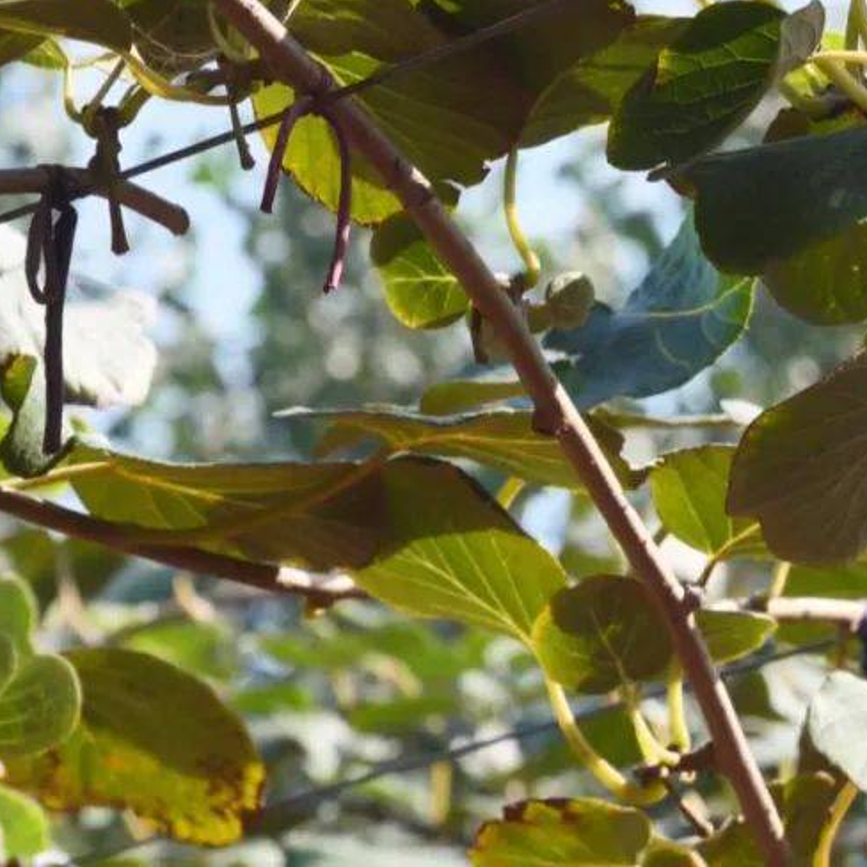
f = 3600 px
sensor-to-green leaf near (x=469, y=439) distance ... 4 feet.
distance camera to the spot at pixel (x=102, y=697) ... 5 feet.
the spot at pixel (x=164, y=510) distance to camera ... 4 feet.
